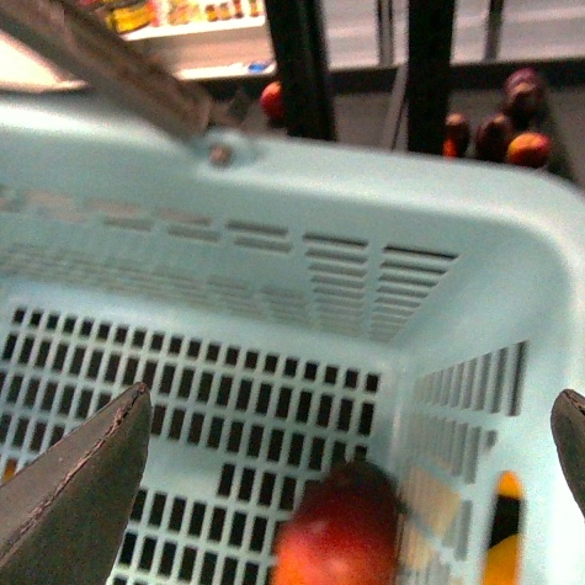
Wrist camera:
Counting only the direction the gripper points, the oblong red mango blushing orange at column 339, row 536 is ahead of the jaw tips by 8.8 cm.
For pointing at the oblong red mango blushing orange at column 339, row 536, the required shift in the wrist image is down.
